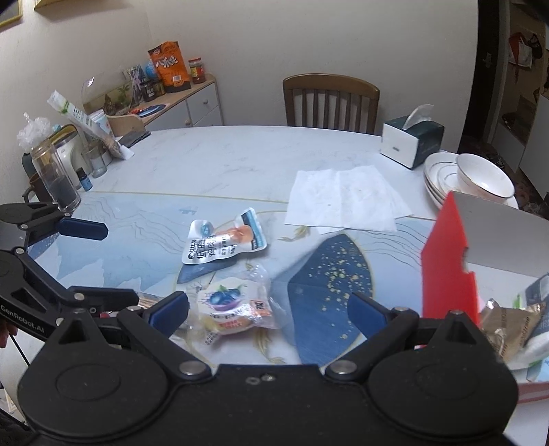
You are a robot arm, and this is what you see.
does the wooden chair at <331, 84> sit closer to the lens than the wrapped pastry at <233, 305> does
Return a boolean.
false
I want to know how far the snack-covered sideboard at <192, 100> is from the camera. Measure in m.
That's 0.992 m.
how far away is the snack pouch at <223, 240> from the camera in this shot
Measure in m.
Maybe 0.343 m.
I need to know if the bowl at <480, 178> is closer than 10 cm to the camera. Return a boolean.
false
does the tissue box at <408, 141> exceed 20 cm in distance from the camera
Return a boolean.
true
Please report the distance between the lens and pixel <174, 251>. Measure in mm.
That's 358 mm.
